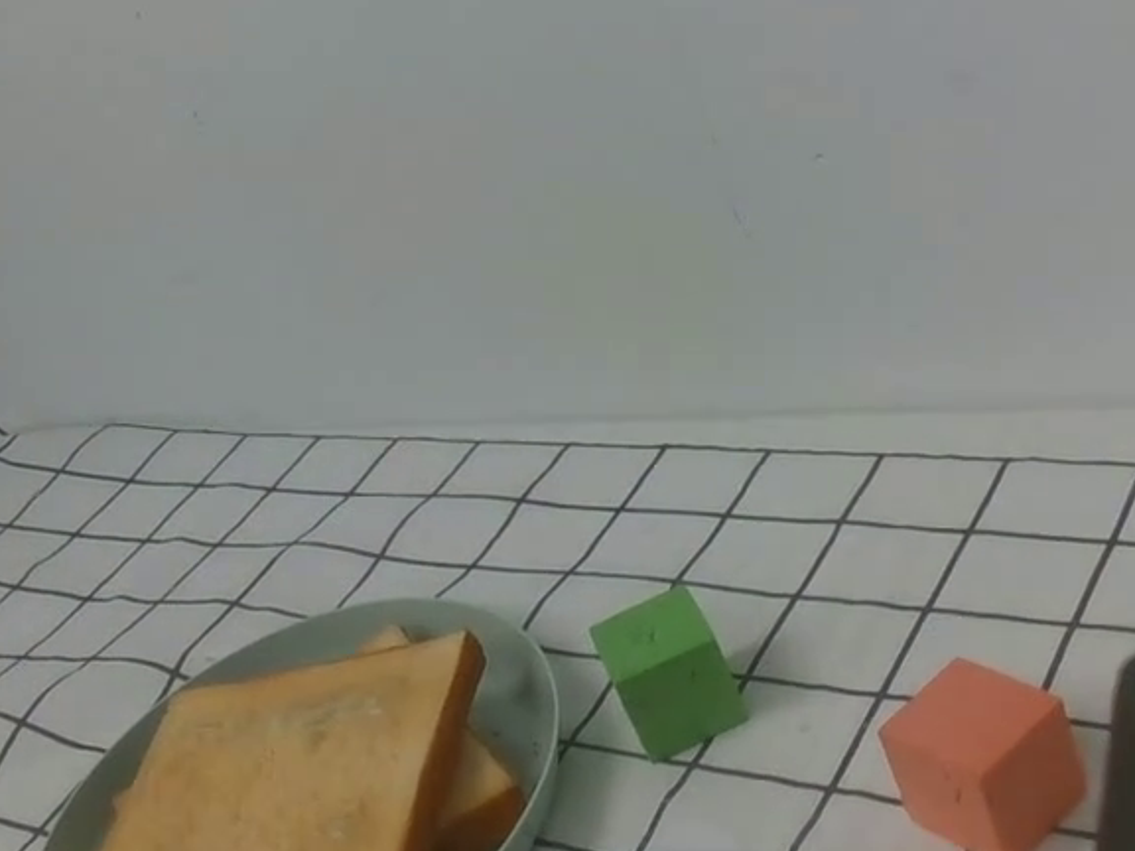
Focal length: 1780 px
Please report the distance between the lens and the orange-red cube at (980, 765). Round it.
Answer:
47 centimeters.
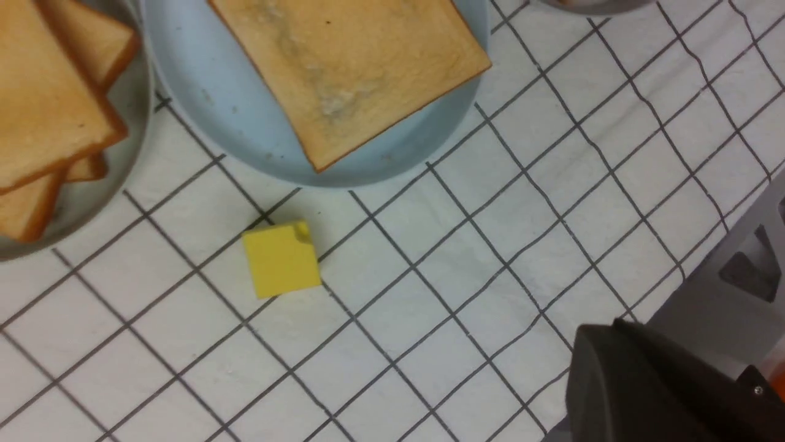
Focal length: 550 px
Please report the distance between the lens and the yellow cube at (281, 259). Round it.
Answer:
29 centimeters.
